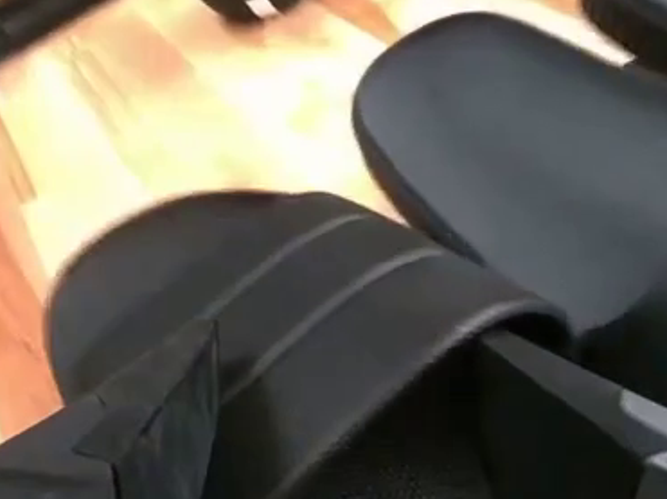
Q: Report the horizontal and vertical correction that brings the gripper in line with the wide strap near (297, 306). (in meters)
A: 0.009 m left and 0.004 m up
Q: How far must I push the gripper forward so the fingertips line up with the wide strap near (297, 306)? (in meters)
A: 0.006 m
